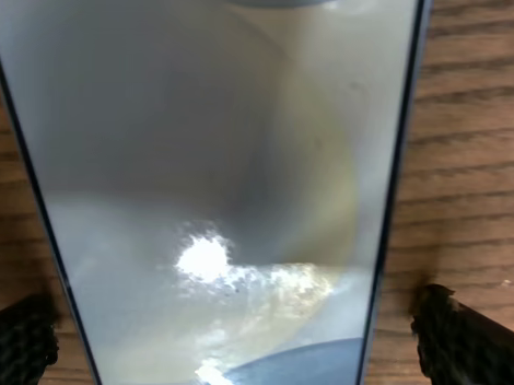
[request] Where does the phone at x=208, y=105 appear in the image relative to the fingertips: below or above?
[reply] above
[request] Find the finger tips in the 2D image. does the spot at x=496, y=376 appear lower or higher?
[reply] lower
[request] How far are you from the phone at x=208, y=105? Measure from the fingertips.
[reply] 5.7 cm
